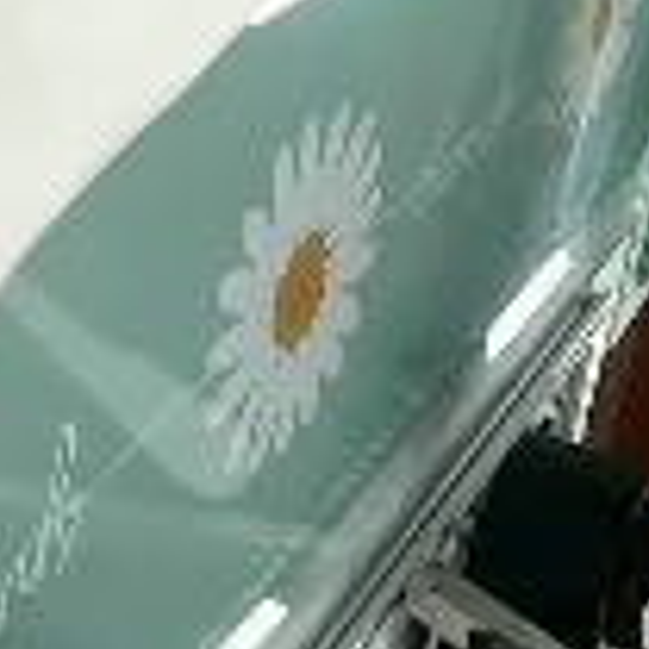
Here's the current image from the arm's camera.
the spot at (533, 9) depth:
62 centimetres
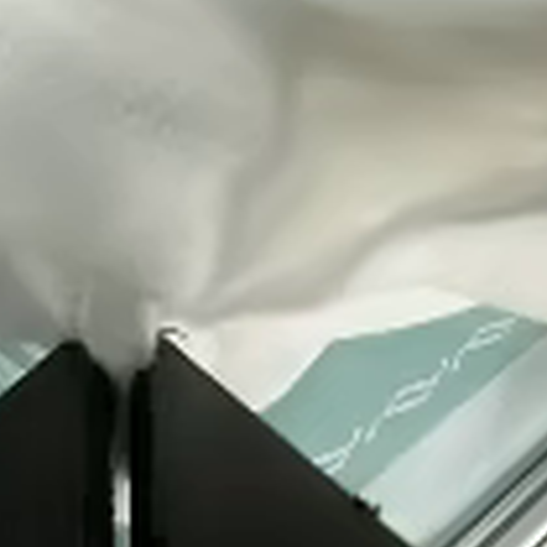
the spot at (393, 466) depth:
33 centimetres
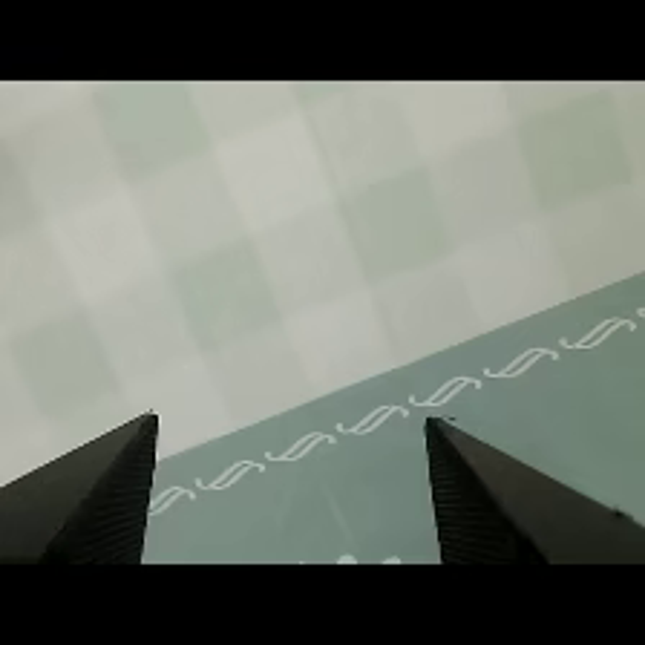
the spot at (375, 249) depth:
29 centimetres
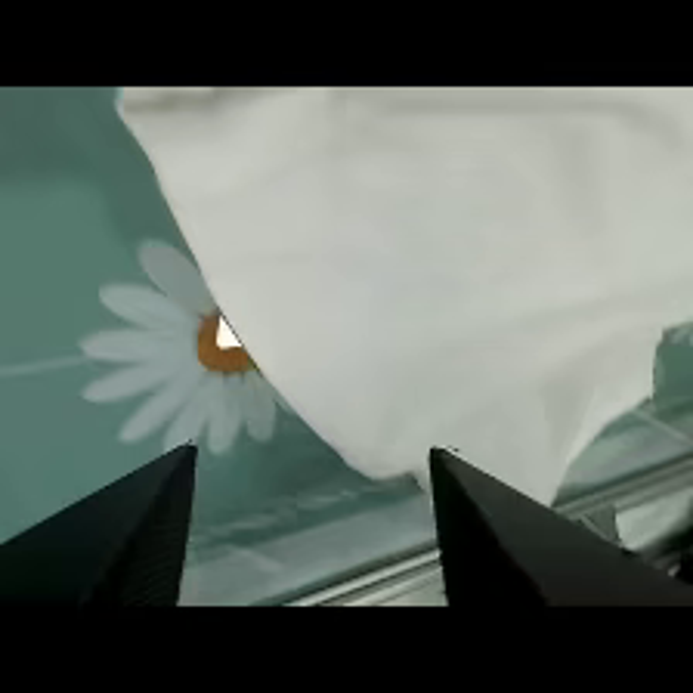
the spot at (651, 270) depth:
40 centimetres
